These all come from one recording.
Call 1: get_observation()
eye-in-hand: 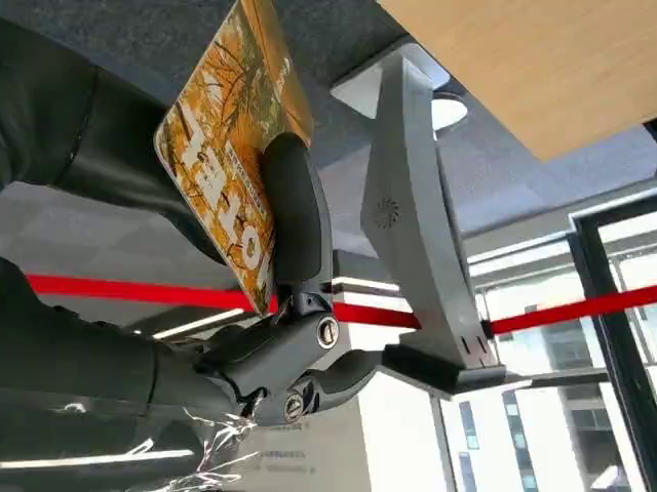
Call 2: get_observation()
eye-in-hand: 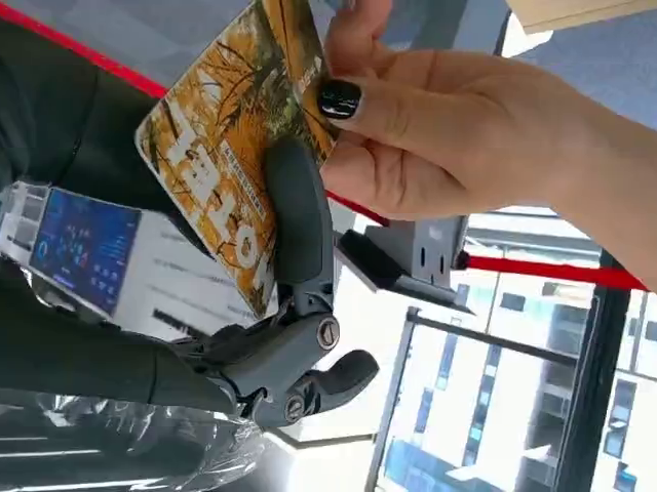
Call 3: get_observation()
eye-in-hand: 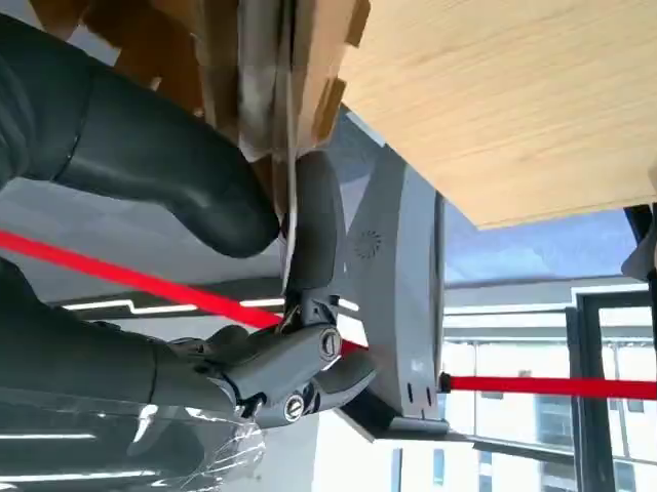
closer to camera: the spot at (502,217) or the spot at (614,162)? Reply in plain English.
The spot at (614,162) is nearer the lens.

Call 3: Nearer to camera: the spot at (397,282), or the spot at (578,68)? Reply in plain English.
Looks like the spot at (578,68).

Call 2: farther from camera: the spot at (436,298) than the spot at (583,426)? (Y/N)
N.

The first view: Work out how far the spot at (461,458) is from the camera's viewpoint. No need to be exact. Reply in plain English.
Roughly 3.5 m from the viewpoint.

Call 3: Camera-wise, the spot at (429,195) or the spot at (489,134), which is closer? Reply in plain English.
The spot at (489,134) is nearer the lens.

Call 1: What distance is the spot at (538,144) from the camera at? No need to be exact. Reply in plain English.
It's about 0.5 m away.

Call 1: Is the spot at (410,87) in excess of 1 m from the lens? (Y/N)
Y.

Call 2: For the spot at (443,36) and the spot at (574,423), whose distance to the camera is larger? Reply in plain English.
The spot at (574,423) is the farther one.

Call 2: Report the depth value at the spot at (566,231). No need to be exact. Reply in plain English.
Around 3.3 m.

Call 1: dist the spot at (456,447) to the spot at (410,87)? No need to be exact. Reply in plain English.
About 3.1 m.

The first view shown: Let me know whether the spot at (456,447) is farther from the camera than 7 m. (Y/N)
N.

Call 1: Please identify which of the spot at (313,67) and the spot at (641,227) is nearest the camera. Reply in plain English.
It's the spot at (313,67).

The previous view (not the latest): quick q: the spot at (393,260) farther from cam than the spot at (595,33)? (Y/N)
N.

